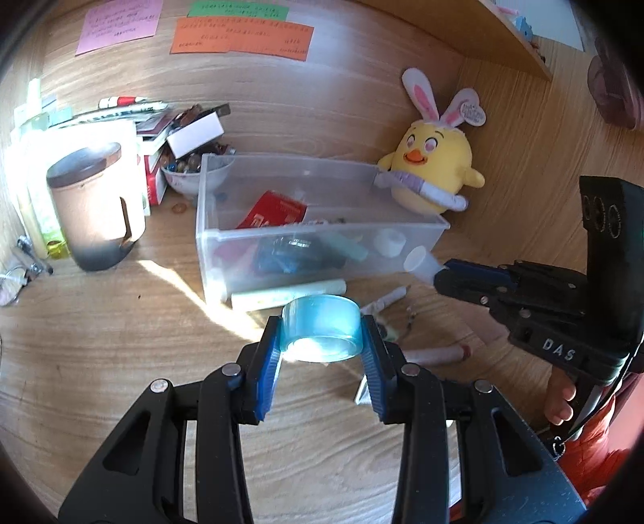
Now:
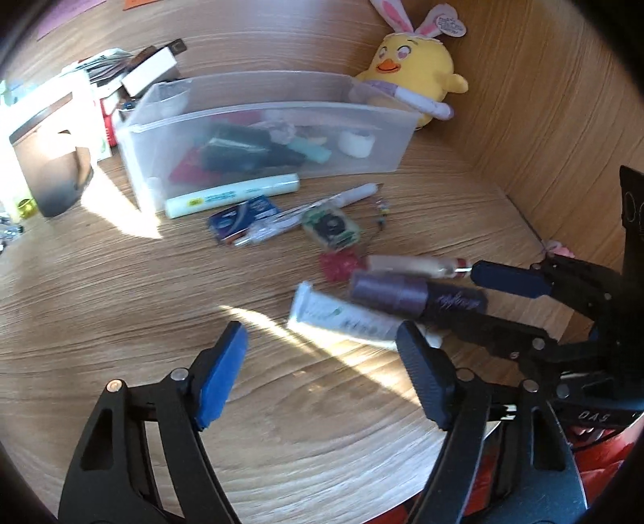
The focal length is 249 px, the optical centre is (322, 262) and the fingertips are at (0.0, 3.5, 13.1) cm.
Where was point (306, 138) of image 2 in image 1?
[346, 237]
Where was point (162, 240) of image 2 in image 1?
[230, 333]
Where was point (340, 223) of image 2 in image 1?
[383, 329]
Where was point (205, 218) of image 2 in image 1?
[270, 315]
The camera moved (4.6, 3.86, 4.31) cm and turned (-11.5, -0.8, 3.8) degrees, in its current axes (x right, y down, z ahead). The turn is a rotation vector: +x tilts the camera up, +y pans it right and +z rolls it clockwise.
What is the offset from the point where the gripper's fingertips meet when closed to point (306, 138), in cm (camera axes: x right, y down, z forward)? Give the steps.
In image 1: (346, 237)
Lens distortion: too large to triangulate
Depth by eye ≈ 17.7 cm
Right of the camera ≈ -1.3 cm
Down from the camera ≈ -9.6 cm
Offset = (right, down, depth) - fingertips = (-1.3, -9.6, 17.7) - (0.0, 3.5, 13.1) = (-1.3, -13.1, 4.6) cm
Between the fingers? no
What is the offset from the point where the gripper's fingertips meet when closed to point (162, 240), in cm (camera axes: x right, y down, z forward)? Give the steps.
In image 1: (230, 333)
Lens distortion: too large to triangulate
Depth by eye ≈ 15.1 cm
Right of the camera ≈ -11.5 cm
Down from the camera ≈ -1.6 cm
Offset = (right, down, depth) - fingertips = (-11.5, -1.6, 15.1) - (0.0, 3.5, 13.1) = (-11.5, -5.1, 2.0) cm
Between the fingers? no
